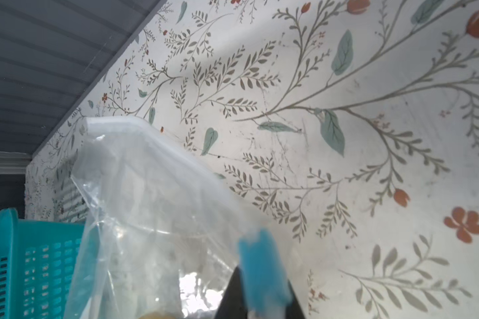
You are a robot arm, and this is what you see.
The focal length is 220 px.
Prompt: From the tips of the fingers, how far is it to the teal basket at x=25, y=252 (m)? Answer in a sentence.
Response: The straight-line distance between the gripper tips and the teal basket is 0.332 metres.

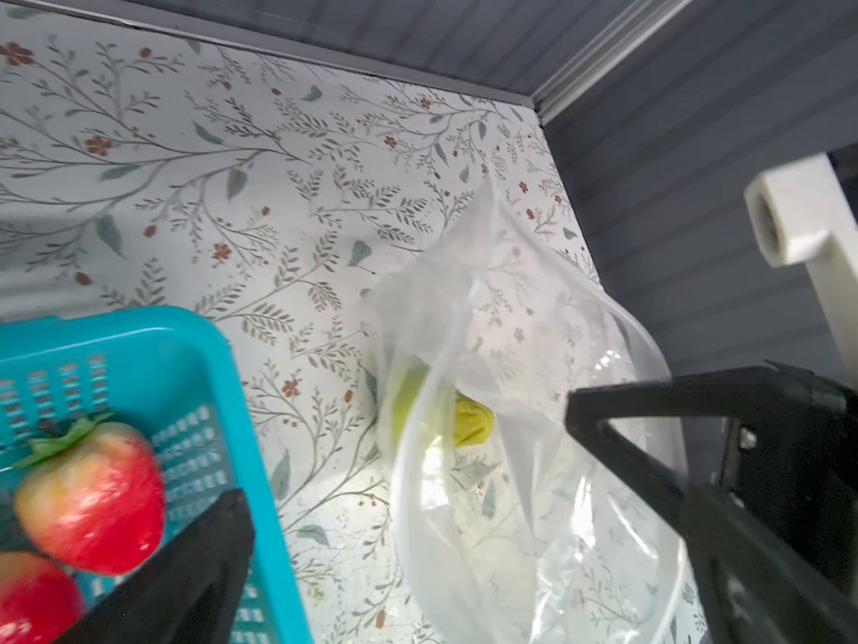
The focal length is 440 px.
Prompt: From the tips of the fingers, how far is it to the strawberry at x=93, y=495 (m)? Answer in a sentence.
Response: The straight-line distance between the gripper tips and the strawberry at x=93, y=495 is 0.233 metres.

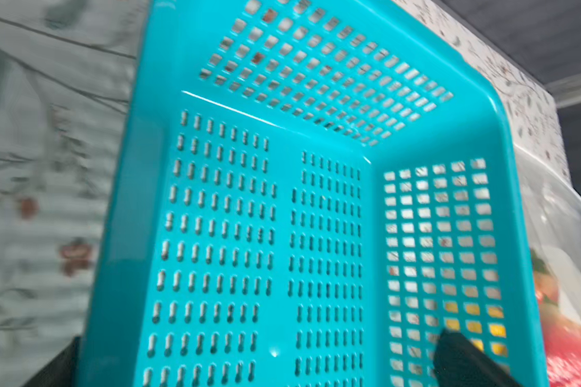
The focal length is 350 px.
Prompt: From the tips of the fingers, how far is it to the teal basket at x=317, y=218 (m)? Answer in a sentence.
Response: The straight-line distance between the gripper tips and the teal basket is 0.155 metres.

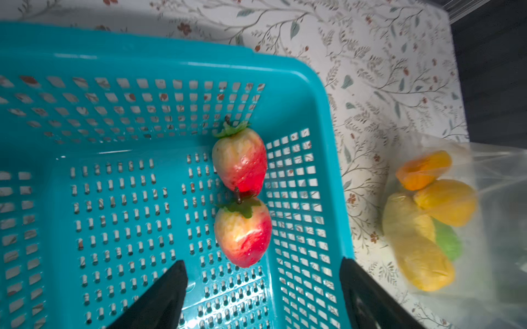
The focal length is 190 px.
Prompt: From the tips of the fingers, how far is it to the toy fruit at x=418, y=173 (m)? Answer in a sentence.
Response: The straight-line distance between the gripper tips and the toy fruit at x=418, y=173 is 0.274 metres.

